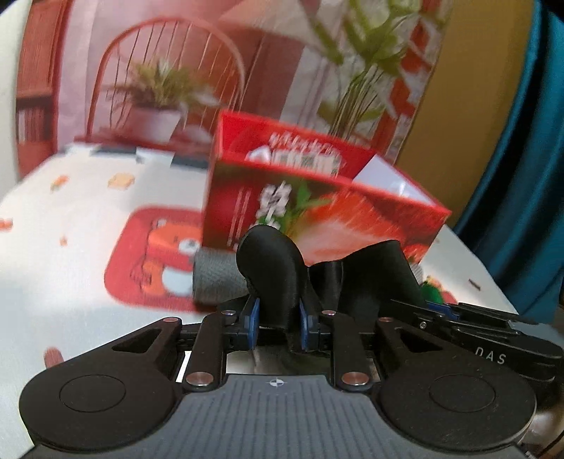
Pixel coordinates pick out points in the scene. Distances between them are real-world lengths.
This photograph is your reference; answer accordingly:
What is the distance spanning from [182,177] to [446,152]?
0.739 meters

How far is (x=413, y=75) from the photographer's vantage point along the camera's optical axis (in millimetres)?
585

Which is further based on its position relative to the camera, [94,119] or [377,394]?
[94,119]

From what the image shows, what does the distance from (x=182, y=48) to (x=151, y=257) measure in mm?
527

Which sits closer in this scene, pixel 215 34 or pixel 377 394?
pixel 377 394

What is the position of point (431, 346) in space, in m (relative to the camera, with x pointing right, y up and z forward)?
(0.050, -0.035, 0.070)

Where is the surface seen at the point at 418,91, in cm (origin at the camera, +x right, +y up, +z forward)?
(41.6, 43.4, 61.6)

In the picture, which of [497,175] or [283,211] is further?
[497,175]

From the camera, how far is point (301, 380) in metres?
0.061

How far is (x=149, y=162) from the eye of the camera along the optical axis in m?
0.453

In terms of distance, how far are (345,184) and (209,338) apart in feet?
0.670

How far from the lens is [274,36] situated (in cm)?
49.8

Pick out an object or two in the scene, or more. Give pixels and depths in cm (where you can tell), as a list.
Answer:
- tabletop (71,212): 27.2 cm
- black sleep mask (271,268)

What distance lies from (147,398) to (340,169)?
480 mm

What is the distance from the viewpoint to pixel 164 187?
0.389m

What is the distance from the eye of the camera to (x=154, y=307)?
21.6cm

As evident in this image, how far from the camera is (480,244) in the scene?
22.12 inches

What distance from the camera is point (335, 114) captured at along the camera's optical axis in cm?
64.5
